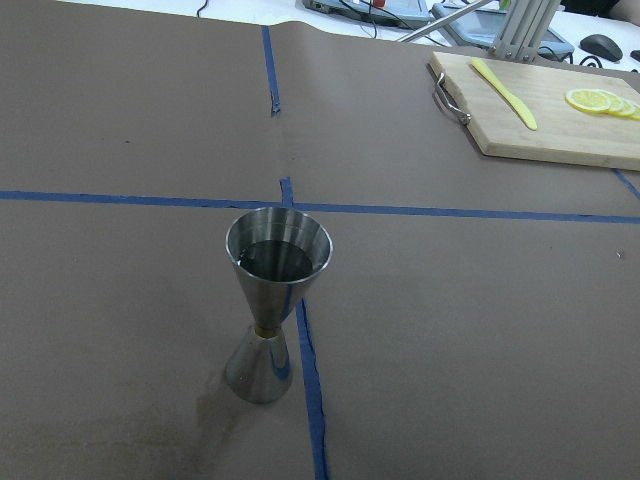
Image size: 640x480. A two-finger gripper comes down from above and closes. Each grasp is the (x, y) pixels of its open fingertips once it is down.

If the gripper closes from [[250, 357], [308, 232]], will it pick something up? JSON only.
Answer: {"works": true}

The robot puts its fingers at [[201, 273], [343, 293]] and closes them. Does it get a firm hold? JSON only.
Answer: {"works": true}

